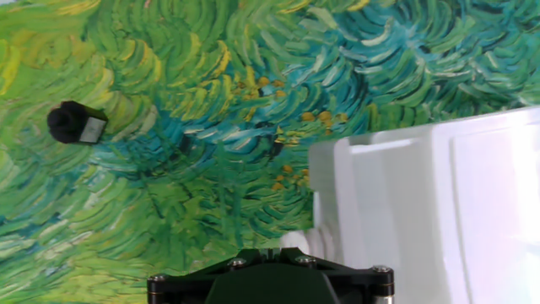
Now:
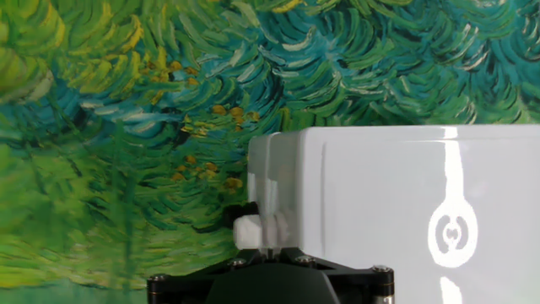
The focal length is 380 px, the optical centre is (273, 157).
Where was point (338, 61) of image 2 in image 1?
[420, 47]
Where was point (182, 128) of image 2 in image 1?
[276, 140]
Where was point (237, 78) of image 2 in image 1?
[322, 83]
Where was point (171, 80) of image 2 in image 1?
[261, 96]
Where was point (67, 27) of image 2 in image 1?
[162, 62]
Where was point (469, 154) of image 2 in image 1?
out of view
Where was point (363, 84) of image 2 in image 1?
[448, 66]
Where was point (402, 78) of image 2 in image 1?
[487, 53]
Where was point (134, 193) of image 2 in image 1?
[241, 207]
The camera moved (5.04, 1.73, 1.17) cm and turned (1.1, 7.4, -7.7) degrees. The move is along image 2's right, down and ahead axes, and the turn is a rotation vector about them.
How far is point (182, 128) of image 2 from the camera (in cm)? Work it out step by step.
Match in image 1: (276, 140)
Lens distortion: small
Without the rotation = (276, 140) rotated by (-1.1, -7.4, 7.7) degrees = (229, 144)
Shift in x = 229 - 182 = 47 px
Pixels from centre = 229 - 273 = -44 px
Depth = (focal length * move right - pixels from centre * move ahead) / shift = (380 * 5.04 - (-44) * 1.17) / 47 = (1915.2 - (-51.48)) / 47 = 1966.68 / 47 = 41.8 cm
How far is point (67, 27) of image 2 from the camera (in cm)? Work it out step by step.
Match in image 1: (162, 62)
Lens distortion: small
Without the rotation = (162, 62) rotated by (-1.1, -7.4, 7.7) degrees = (121, 48)
Shift in x = 121 - 67 = 54 px
Pixels from centre = 121 - 273 = -152 px
Depth = (focal length * move right - pixels from centre * move ahead) / shift = (380 * 5.04 - (-152) * 1.17) / 54 = (1915.2 - (-177.84)) / 54 = 2093.04 / 54 = 38.8 cm
